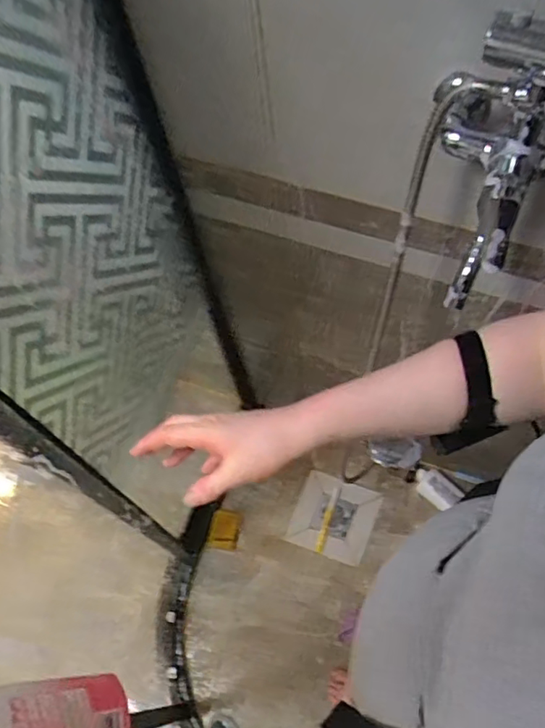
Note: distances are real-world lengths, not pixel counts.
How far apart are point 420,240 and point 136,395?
569 mm

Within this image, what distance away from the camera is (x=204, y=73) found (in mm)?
855

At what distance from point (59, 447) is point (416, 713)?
60.8cm

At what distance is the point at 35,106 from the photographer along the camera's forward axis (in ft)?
2.240

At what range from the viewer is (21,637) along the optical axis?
4.582ft

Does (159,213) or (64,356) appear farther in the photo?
(159,213)

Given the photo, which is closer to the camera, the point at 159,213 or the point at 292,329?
the point at 159,213

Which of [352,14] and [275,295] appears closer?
[352,14]

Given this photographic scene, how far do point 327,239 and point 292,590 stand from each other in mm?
968

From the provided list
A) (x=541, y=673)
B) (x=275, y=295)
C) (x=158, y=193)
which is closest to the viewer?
(x=541, y=673)

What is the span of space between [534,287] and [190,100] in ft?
1.862

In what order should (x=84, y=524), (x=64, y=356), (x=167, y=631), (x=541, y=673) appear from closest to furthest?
(x=541, y=673), (x=64, y=356), (x=167, y=631), (x=84, y=524)

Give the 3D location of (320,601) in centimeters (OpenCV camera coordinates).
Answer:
(12.6, 62.7, 147.2)

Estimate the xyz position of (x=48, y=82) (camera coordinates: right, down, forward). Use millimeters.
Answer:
(-243, -305, 692)

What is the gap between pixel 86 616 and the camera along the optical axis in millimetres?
1455

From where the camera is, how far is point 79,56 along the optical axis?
727mm

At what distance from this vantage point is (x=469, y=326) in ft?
3.158

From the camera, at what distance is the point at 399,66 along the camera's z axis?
742mm

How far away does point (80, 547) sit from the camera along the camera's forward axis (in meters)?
1.609

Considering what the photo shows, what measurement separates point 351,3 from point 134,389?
0.688 metres

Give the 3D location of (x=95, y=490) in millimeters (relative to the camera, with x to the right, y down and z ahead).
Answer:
(-289, 209, 959)

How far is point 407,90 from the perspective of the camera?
2.624 ft

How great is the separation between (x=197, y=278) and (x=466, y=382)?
0.783 metres
